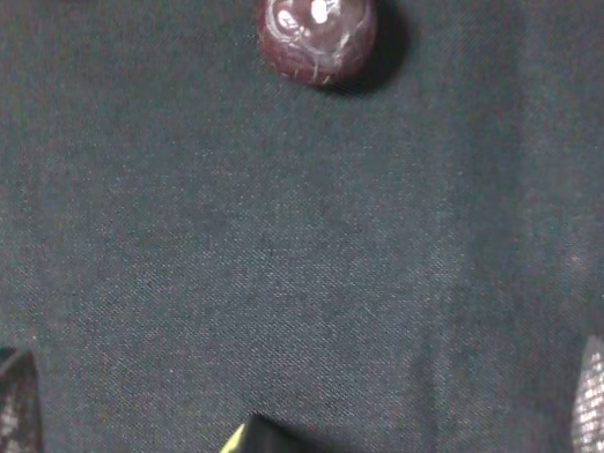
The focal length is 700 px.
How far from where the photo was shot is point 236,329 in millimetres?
384

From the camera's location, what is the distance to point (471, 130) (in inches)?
14.82

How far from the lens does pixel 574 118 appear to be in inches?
14.77

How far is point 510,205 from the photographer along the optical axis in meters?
0.378

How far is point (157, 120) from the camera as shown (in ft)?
1.244

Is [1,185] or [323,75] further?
[1,185]

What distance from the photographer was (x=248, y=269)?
383mm

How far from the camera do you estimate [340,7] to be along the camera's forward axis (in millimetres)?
326

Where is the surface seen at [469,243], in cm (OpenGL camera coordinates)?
(8.9, -0.9, -37.9)

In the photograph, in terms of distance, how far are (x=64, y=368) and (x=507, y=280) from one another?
24.4 cm

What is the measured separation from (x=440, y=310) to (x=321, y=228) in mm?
77

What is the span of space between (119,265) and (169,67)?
0.111 m

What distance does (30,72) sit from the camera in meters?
0.379

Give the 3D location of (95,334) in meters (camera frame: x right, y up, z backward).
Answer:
(-0.113, -0.059, -0.386)

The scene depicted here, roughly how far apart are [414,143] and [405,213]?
37 millimetres

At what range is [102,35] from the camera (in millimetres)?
377

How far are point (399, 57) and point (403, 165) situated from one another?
0.058m

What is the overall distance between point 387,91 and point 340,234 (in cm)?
8.0

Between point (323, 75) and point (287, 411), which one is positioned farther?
point (287, 411)

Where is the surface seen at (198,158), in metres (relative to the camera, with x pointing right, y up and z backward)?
(-0.056, 0.037, -0.380)
